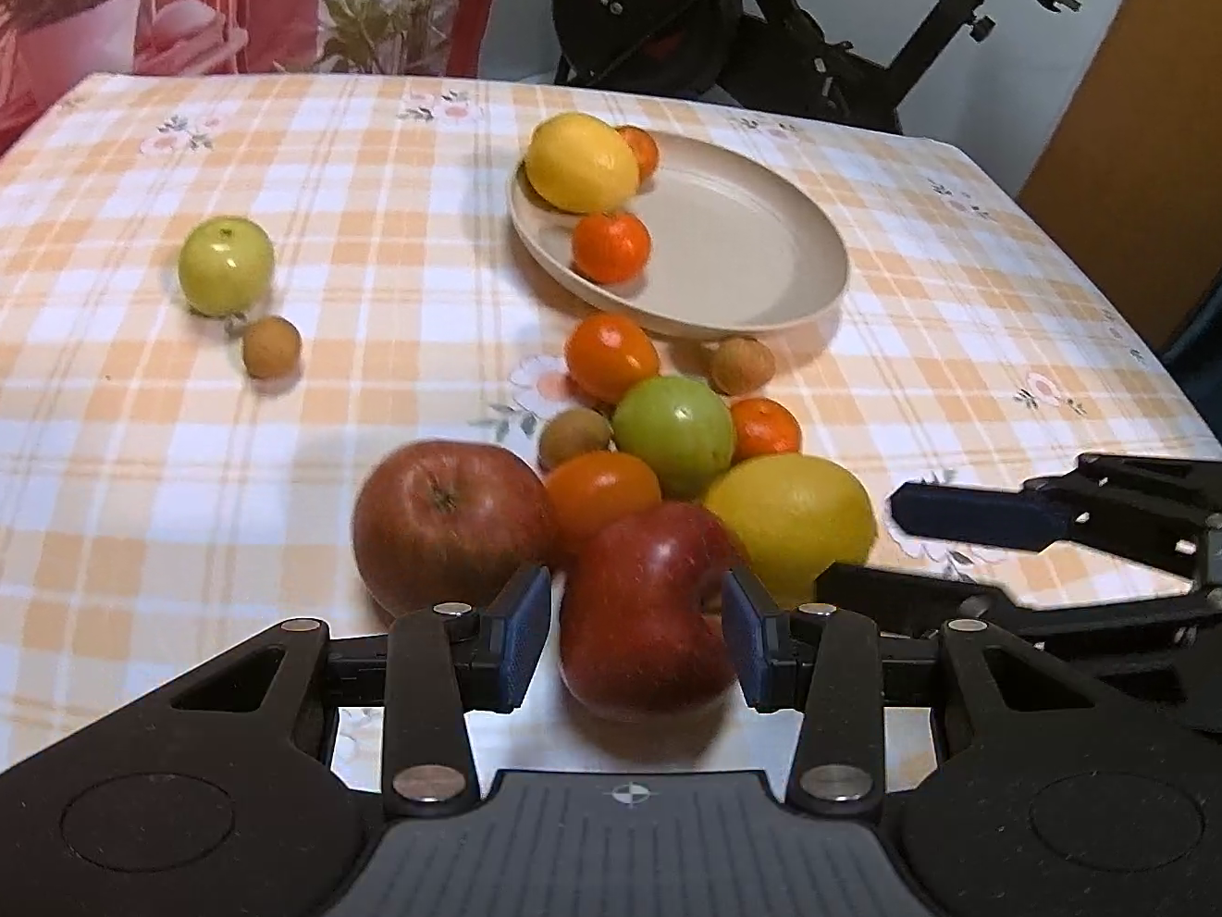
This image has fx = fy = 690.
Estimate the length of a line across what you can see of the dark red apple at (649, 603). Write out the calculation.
True size ≈ 6.0 cm
Opposite edges: (642, 713), (657, 504)
Size in pixels = sqrt((657 - 642)^2 + (713 - 504)^2) = 210 px
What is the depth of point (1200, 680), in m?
0.093
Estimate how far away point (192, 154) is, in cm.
36.4
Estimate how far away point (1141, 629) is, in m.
0.115
